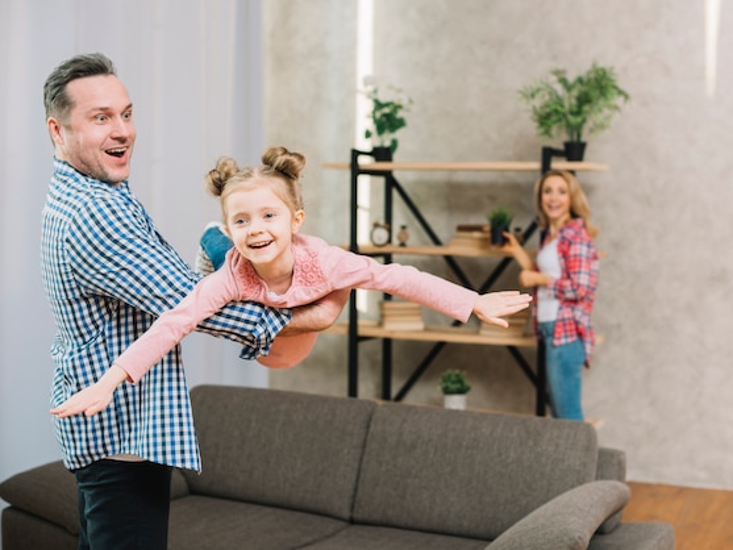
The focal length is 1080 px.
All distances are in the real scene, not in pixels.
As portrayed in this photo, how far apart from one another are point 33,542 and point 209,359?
5.71ft

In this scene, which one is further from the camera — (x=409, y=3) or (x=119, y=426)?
(x=409, y=3)

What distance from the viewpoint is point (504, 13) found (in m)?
5.72

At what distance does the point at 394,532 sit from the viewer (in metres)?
3.48

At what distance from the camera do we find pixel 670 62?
17.7ft

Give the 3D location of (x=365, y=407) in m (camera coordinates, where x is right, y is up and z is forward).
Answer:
(0.00, -0.46, 3.78)

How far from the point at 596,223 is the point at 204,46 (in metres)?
2.16

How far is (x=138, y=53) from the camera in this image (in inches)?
182

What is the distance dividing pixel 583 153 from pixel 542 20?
34.1 inches

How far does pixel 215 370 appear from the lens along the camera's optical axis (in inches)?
208

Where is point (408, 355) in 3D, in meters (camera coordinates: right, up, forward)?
(0.24, -0.45, 6.07)

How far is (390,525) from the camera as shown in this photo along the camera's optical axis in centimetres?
355

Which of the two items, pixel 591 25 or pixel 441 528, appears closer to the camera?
pixel 441 528

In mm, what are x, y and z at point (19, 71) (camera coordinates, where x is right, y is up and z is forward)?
(-1278, 748, 3986)

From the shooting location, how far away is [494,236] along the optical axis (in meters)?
5.29

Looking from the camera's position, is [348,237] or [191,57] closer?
[191,57]

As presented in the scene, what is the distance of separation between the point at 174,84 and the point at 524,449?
7.91ft

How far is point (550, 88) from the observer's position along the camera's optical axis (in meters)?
5.30

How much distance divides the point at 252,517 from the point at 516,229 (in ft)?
7.77

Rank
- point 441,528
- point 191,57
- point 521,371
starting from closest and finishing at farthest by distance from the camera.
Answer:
point 441,528, point 191,57, point 521,371

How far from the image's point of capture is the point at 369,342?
618 cm

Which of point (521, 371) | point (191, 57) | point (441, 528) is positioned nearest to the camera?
point (441, 528)

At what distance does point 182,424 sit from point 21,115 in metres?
2.40
